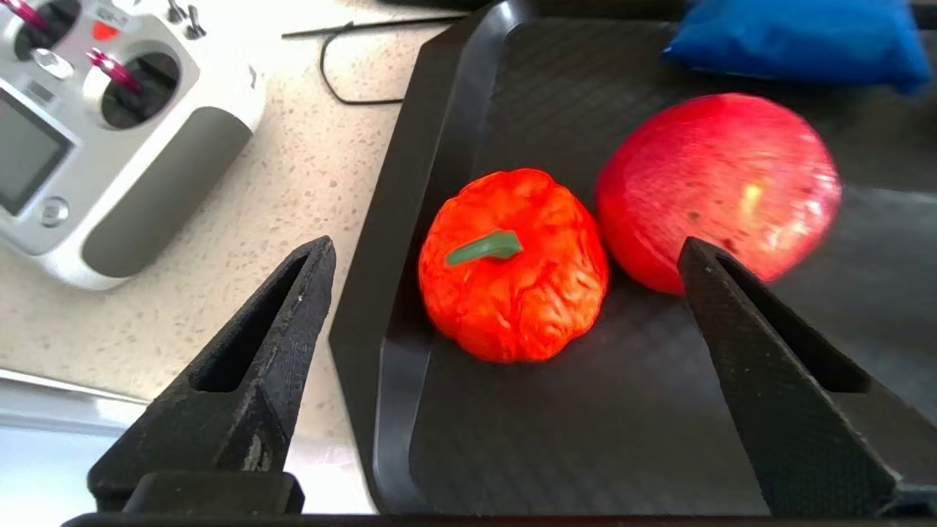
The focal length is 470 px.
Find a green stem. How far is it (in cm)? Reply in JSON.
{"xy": [496, 245], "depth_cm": 18.4}
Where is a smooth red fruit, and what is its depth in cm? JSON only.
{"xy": [717, 187], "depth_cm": 18.1}
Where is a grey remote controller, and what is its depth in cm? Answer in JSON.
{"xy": [95, 132], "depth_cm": 25.6}
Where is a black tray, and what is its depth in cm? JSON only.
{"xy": [571, 431], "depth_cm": 21.2}
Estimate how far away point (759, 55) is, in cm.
25.4
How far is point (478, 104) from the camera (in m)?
0.286
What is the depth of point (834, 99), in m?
0.267
